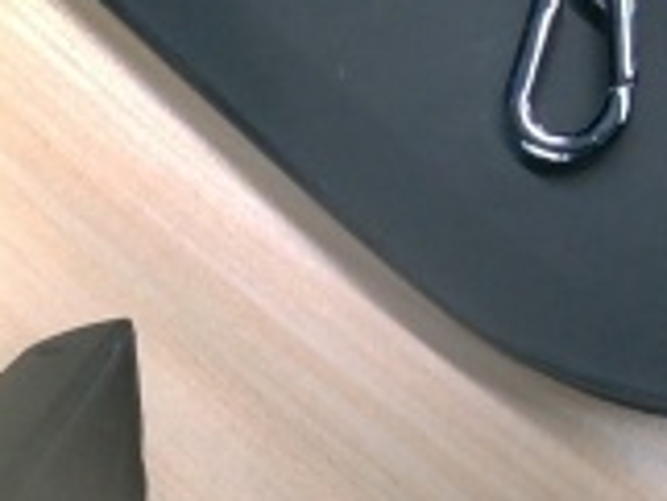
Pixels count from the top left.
**Tell me how far into the scene the silver snap-hook clip at pixel 577,39 sits, measured from the camera.**
Looks like 17.1 centimetres.

**In three-dimensional space, how far apart are the spot at pixel 358,126 and the silver snap-hook clip at pixel 577,39?**
It comes to 4.4 centimetres.

**Could you check if the spot at pixel 495,122 is closer to the camera than 7.6 centimetres?**
Nope.

**If you measured straight from the spot at pixel 573,93 to the spot at pixel 495,122 with a ruler, what would you get?**
roughly 1.6 centimetres

**How far is the spot at pixel 358,126 from me, looking through this camera?**
Depth: 17.5 centimetres.

**What is the distance between the spot at pixel 234,113 and the spot at pixel 209,316, measured point to point?**
~4.0 centimetres

